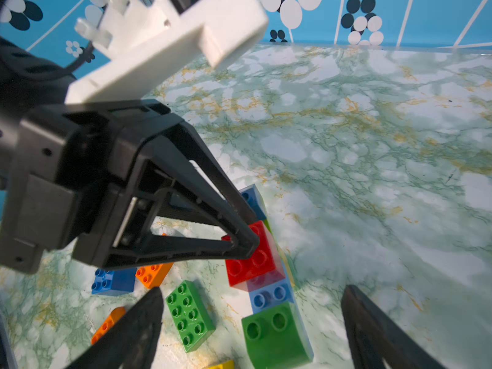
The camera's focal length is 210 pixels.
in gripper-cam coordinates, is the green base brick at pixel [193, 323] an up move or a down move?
Down
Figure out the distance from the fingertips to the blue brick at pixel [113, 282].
10.2 inches
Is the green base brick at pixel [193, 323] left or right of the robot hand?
Left
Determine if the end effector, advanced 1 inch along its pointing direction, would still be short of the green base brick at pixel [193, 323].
Yes
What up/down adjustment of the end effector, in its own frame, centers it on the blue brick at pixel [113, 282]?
Down 5.7 inches
